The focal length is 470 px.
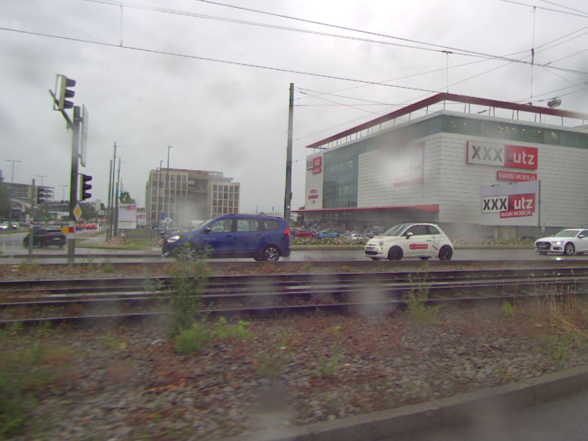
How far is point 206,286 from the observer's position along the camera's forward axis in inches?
236

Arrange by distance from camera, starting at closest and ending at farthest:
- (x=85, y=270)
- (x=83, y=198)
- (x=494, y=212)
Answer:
(x=85, y=270), (x=83, y=198), (x=494, y=212)

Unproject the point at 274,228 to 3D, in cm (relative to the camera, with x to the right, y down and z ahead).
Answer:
(-67, 27, 1632)

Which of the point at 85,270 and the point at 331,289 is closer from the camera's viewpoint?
the point at 331,289

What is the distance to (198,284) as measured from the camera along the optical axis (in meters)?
5.84

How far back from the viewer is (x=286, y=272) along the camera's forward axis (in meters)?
13.0

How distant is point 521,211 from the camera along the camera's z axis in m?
46.0

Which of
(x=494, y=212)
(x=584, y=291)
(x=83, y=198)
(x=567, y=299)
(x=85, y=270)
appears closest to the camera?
(x=567, y=299)

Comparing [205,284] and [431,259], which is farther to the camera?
[431,259]

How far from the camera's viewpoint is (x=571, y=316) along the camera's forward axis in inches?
263

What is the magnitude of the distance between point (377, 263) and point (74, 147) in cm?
1375

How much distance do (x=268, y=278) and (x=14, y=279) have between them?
5972 millimetres

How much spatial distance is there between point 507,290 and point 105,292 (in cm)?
905

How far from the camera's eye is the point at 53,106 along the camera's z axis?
1593cm

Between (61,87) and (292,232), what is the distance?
9.19 m

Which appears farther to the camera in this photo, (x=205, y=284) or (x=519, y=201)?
(x=519, y=201)

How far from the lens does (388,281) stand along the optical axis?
37.3 ft

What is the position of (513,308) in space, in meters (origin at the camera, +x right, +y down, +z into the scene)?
(3.85, 1.48, 8.21)

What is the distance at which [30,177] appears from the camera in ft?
73.9

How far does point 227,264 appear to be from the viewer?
1442 centimetres

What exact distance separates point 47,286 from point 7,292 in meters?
2.10

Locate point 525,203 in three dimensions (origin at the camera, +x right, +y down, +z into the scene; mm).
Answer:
(22744, -1634, 45695)

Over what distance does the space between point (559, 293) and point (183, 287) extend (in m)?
8.60
